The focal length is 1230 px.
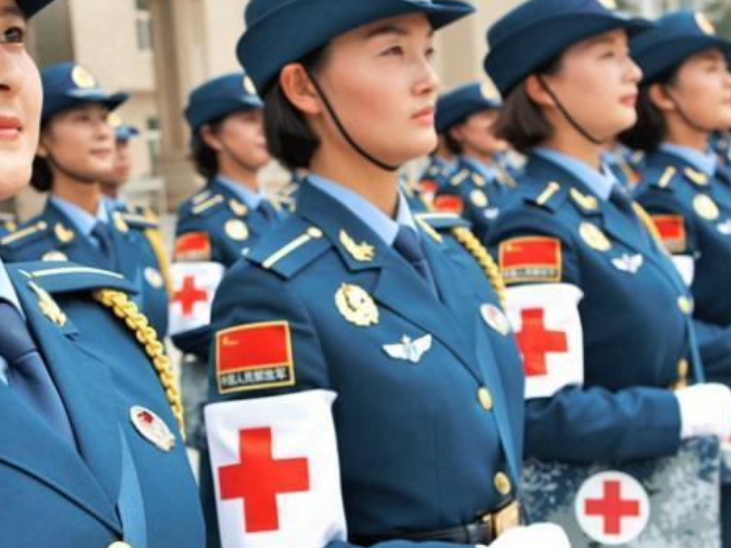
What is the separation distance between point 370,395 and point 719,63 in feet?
7.63

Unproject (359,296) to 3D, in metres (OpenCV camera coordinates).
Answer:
(-0.01, 0.04, 2.22)

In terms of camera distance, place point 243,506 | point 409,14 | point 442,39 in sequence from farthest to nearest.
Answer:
point 442,39
point 409,14
point 243,506

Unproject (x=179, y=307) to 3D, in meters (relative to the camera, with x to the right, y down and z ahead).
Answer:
(-0.84, 0.15, 5.48)

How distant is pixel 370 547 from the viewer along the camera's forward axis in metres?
2.10

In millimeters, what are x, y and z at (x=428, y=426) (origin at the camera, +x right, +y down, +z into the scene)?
(110, 271, 2178)

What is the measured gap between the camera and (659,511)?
9.02 ft

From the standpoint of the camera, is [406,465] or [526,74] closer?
[406,465]

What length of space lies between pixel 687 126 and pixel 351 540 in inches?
90.1

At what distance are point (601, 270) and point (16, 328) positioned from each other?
5.75 ft

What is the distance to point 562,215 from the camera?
2.98 meters

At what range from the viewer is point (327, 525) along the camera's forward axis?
2024 mm

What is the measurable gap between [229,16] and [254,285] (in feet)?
78.0

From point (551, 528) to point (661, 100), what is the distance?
7.45 feet

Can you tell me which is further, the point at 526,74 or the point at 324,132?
the point at 526,74

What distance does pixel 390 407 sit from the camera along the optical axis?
2.17 meters

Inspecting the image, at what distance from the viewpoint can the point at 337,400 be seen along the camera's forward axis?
2.17 m

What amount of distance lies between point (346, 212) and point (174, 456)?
2.86 ft

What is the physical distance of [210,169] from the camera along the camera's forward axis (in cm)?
659

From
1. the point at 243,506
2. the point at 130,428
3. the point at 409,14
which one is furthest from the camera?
the point at 409,14

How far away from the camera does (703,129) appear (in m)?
4.03

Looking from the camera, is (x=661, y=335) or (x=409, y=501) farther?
(x=661, y=335)

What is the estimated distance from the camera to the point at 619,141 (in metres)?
4.46
